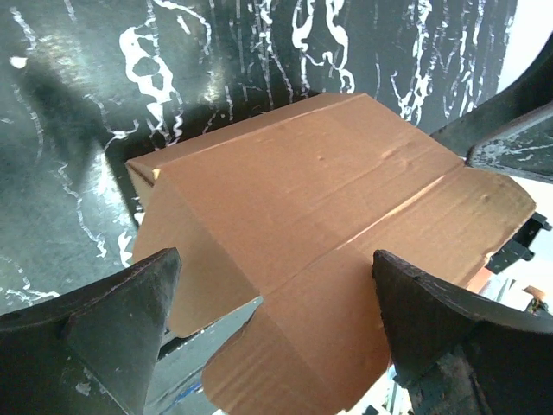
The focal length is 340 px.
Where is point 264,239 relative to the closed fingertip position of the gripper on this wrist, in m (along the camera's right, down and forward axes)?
(-0.004, -0.007, 0.001)

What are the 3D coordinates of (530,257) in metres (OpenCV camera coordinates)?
(0.283, 0.052, 0.373)

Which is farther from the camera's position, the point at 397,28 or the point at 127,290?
the point at 397,28

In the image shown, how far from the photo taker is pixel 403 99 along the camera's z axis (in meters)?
0.39

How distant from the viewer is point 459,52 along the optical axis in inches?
17.12

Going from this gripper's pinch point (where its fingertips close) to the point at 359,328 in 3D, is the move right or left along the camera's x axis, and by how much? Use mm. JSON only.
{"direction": "right", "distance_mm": 33}

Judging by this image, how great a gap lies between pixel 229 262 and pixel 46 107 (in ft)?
0.43

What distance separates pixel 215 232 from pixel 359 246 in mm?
66

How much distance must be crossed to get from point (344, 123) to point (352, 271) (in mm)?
112

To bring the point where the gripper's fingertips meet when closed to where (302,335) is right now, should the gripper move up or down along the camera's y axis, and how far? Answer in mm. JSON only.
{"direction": "down", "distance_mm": 27}

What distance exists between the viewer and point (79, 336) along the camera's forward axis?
0.249 ft

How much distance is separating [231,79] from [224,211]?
12.5 centimetres

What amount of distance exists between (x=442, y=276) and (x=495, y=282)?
1057 mm

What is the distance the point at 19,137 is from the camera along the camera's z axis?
17.3cm

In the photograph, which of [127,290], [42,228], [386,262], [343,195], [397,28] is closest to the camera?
[127,290]

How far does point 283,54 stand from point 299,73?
0.075 feet

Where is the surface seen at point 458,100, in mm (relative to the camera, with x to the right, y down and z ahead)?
(261, -159, 482)

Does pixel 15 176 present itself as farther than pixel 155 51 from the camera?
No

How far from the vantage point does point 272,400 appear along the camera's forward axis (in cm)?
12.0

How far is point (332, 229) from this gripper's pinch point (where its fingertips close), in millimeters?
31

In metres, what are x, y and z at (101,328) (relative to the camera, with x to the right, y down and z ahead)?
(-0.045, 0.030, 0.085)

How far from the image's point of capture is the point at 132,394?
10.4 centimetres

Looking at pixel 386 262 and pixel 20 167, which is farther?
pixel 20 167

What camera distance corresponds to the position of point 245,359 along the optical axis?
128 mm

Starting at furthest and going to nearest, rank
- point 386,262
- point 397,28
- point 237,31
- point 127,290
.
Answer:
point 397,28
point 237,31
point 386,262
point 127,290

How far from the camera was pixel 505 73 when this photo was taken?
1.838 feet

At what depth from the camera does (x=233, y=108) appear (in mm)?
250
